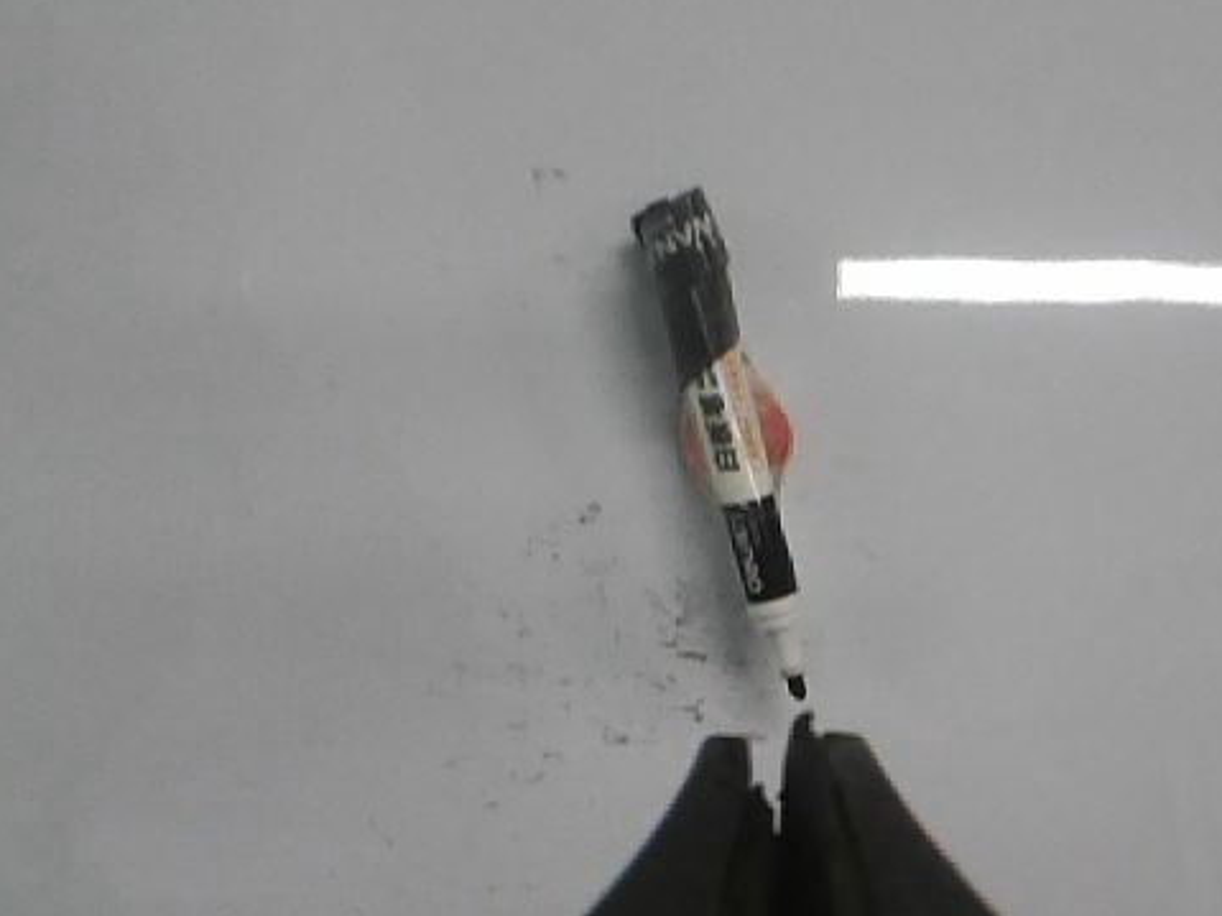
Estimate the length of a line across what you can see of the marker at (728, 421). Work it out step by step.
True size ≈ 13.2 cm
Edges: (669, 201), (802, 696)
Size in pixels = √((802 − 669)² + (696 − 201)²) = 513 px
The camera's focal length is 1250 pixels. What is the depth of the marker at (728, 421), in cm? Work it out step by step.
Distance = focal length × true size ÷ size in pixels = 1250 × 13.2 ÷ 513 = 32.2 cm
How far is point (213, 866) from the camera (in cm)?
36.3
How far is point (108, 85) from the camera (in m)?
0.324
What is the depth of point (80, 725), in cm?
35.6
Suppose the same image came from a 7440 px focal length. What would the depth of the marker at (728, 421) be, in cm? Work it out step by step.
Distance = focal length × true size ÷ size in pixels = 7440 × 13.2 ÷ 513 = 191.4 cm
